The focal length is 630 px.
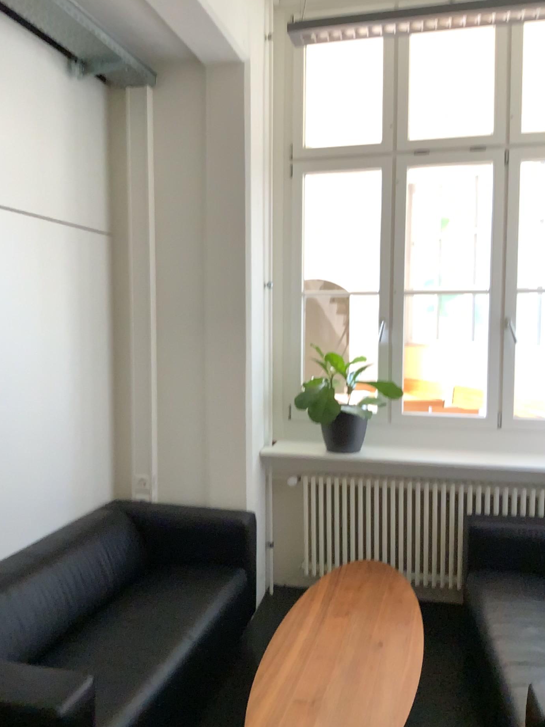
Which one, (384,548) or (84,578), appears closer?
(84,578)

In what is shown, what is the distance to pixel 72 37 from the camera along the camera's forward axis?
284cm

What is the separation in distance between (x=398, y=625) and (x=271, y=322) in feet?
6.38

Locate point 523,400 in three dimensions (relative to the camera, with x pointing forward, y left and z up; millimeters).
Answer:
(3673, -1450, -211)

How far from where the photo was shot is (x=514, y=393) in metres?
3.67

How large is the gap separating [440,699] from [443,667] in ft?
0.88

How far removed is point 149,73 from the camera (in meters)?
3.32

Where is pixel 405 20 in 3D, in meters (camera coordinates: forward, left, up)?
(2.37, -0.50, 1.29)

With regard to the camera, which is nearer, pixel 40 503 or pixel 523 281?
pixel 40 503

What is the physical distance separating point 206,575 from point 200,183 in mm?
2051

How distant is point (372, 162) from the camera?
3.75 meters

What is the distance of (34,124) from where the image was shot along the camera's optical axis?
285 cm

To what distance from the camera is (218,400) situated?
11.5ft

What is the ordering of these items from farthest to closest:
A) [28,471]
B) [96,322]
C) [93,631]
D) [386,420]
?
[386,420], [96,322], [28,471], [93,631]

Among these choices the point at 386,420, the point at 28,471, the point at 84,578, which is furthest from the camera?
the point at 386,420

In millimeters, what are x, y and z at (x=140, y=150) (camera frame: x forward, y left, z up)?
(3463, 722, 1167)

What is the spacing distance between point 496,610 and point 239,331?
1816mm

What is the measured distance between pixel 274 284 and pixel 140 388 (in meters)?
1.05

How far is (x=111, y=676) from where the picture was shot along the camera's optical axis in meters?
2.30

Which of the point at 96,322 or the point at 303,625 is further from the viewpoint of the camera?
the point at 96,322

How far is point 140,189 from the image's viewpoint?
137 inches

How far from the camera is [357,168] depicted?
3788 millimetres

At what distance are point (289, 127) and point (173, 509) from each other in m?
2.36
